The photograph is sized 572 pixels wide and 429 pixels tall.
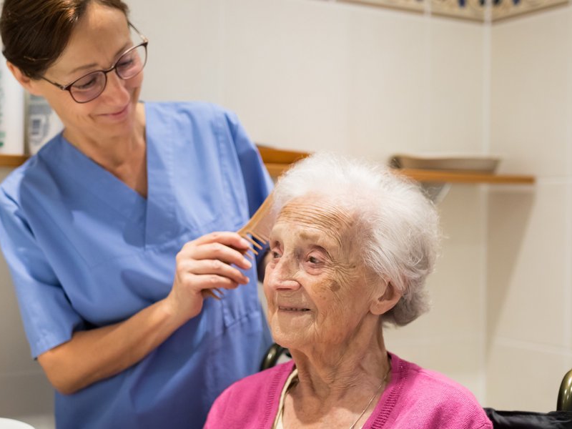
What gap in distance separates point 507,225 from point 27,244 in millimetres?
1585

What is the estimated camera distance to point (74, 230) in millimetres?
1545

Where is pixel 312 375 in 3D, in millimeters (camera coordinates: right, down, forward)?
(47, 296, 1376)

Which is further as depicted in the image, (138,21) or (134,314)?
(138,21)

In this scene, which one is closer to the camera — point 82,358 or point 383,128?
point 82,358

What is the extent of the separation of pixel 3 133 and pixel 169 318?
0.63 meters

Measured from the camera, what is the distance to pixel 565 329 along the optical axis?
2.30 meters

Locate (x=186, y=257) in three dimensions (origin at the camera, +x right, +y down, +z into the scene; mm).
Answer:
(-191, 82, 1426)

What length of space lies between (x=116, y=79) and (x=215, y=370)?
0.65 meters

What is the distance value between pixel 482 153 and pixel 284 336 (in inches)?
59.2

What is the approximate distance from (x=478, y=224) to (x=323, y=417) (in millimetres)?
1394

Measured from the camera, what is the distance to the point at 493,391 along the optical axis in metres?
2.55

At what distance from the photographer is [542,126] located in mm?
2367

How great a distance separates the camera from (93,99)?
142 cm

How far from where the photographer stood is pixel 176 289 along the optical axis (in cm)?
145

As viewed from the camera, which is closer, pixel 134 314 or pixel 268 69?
pixel 134 314

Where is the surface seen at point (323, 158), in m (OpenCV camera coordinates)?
(0.07, -0.11, 1.44)

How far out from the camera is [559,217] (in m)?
2.32

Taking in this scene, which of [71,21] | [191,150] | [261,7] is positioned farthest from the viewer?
[261,7]

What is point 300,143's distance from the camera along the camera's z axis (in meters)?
2.22

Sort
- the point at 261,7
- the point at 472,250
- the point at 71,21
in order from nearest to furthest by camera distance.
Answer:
the point at 71,21 < the point at 261,7 < the point at 472,250

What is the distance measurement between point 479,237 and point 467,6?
0.76 m

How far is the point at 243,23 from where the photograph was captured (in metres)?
2.10
